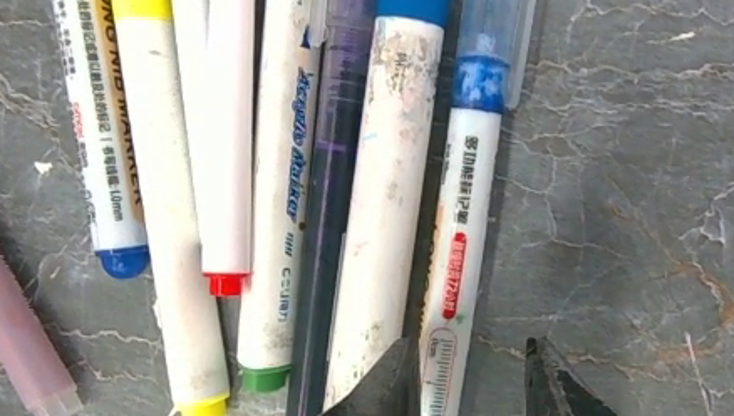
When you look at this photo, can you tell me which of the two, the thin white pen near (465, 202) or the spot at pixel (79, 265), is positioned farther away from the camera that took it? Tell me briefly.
That's the spot at pixel (79, 265).
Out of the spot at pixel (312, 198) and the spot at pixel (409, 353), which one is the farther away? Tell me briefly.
The spot at pixel (312, 198), by depth.
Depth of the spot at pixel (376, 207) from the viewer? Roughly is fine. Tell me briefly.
I'd say 0.16 meters.
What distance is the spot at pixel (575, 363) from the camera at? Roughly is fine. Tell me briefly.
Somewhere near 0.16 meters.
